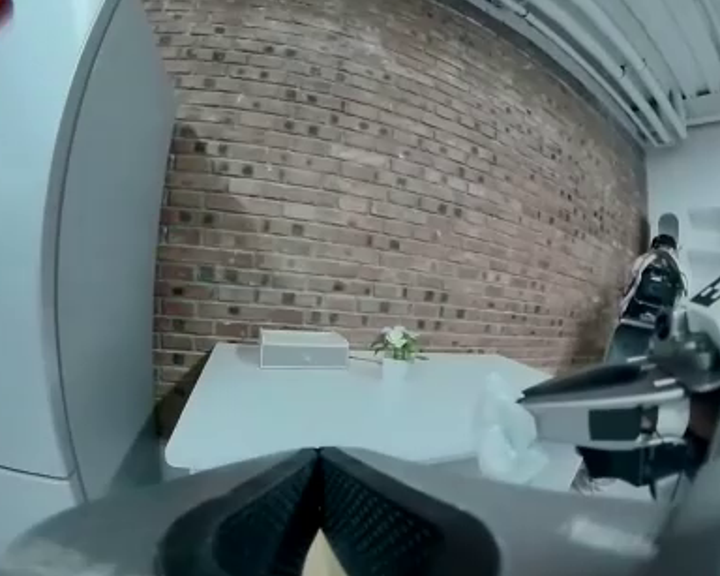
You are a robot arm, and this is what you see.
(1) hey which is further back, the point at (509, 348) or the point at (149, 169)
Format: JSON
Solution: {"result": "point at (509, 348)"}
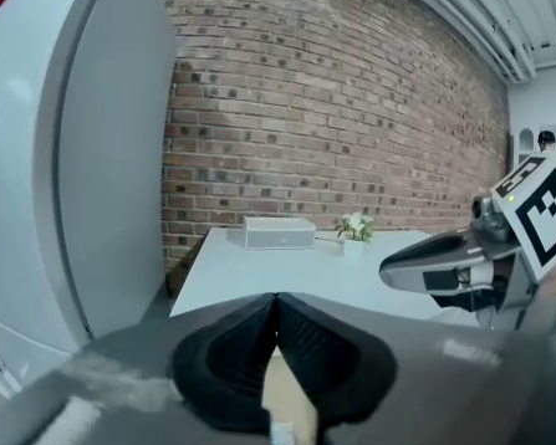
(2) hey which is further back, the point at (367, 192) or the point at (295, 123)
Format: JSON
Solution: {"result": "point at (367, 192)"}
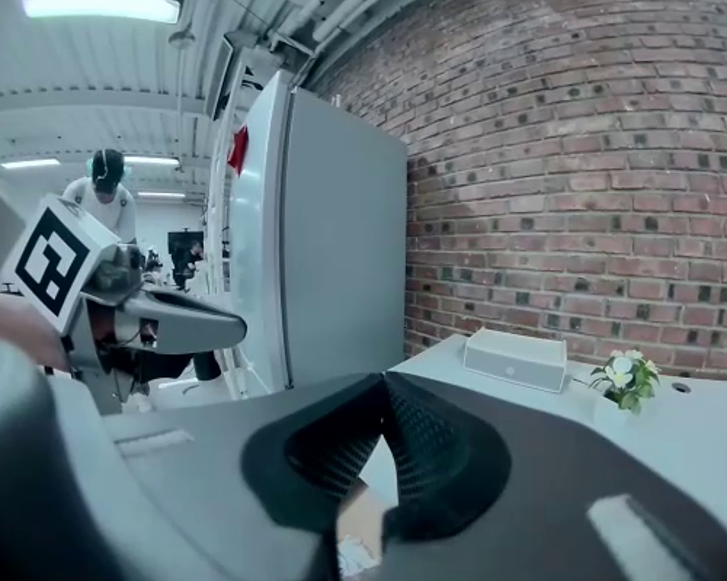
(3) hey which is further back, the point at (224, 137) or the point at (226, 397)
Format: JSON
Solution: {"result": "point at (226, 397)"}
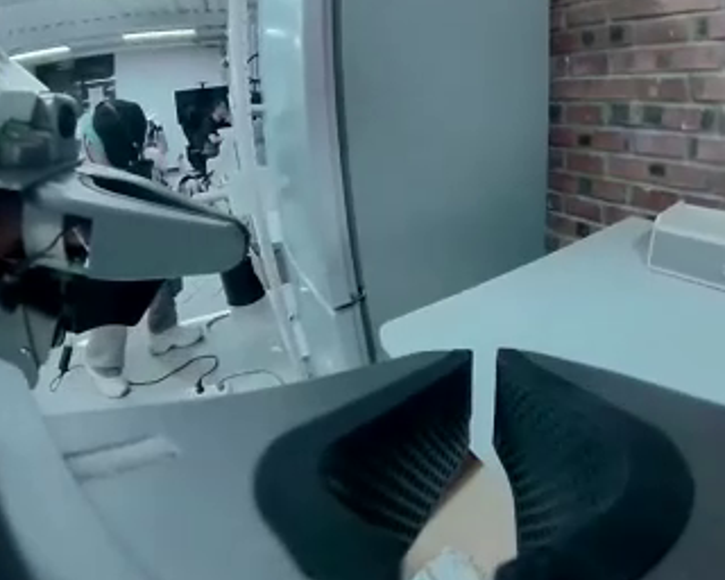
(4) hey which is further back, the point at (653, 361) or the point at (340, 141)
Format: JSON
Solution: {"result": "point at (340, 141)"}
